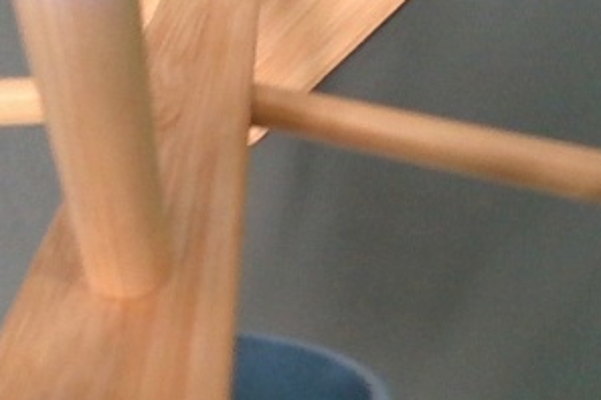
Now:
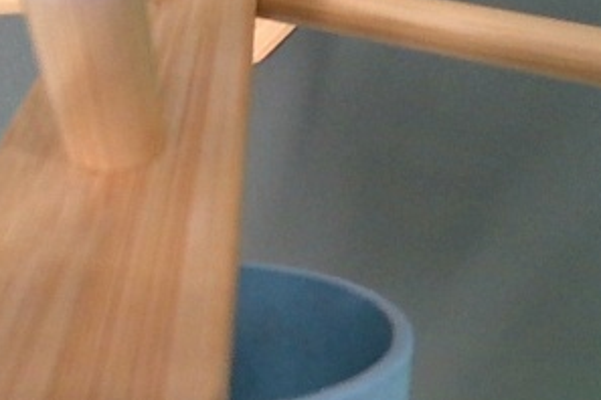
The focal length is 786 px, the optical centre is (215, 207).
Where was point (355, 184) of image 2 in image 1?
[347, 259]
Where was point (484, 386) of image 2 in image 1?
out of view
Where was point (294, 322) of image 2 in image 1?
out of view
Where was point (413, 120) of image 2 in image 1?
[403, 197]
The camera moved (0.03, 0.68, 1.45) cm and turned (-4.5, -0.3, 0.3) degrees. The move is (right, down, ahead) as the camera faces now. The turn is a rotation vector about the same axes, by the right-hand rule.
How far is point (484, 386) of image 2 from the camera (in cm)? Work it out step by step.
Same point in image 1: out of view, so can't triangulate
Depth by eye ≈ 52.2 cm
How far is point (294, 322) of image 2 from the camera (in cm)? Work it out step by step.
Same point in image 1: out of view, so can't triangulate
Depth by eye ≈ 15.8 cm
